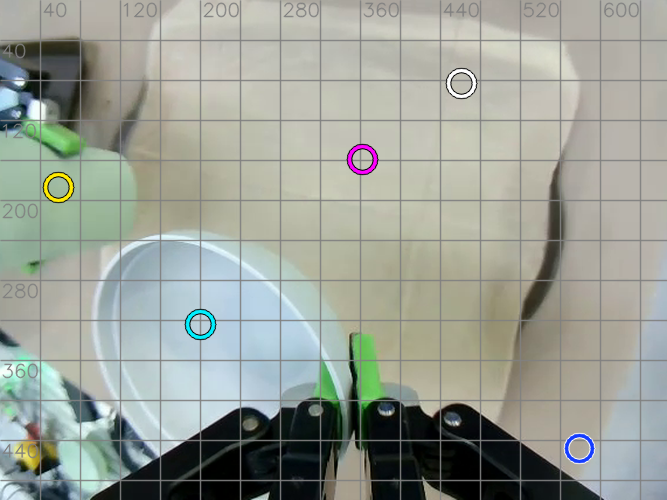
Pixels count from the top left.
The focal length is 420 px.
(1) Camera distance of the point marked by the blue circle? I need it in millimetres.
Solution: Approximately 307 mm
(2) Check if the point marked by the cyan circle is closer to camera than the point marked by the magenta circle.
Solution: Yes
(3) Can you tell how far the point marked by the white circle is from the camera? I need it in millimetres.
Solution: Approximately 312 mm
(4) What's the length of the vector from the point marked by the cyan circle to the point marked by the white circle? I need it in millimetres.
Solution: Approximately 268 mm
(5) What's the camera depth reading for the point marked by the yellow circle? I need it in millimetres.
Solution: Approximately 198 mm
